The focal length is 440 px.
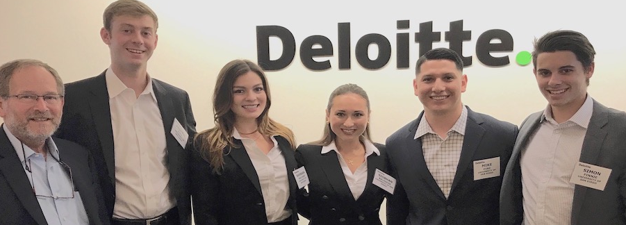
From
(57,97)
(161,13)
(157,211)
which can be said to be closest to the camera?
(57,97)

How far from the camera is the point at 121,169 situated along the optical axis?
2329 millimetres

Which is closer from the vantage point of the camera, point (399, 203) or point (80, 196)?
point (80, 196)

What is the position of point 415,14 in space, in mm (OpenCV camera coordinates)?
(955, -907, 4107)

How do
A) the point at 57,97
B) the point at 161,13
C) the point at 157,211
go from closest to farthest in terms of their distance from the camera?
the point at 57,97, the point at 157,211, the point at 161,13

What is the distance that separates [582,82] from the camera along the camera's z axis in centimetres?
209

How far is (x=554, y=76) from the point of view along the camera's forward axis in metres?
2.09

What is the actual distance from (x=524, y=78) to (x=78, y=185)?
3.80 metres

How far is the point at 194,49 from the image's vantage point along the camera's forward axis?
4.22 m

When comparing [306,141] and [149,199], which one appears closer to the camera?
[149,199]

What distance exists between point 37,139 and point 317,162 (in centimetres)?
137

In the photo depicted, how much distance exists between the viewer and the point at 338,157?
8.33 ft

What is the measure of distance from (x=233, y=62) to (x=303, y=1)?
6.03 feet

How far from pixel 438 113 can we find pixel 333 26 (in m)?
1.95

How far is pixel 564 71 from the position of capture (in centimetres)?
209

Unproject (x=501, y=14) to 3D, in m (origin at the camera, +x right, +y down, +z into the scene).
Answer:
(1.75, -0.91, 4.10)

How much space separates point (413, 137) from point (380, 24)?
1.88 meters

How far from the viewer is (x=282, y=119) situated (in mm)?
4342

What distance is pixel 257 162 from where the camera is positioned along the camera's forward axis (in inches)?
96.5

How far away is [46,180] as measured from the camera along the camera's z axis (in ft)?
6.34

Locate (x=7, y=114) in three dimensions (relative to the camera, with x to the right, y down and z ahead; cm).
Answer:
(-131, 1, 191)

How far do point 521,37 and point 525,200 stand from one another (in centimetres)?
234
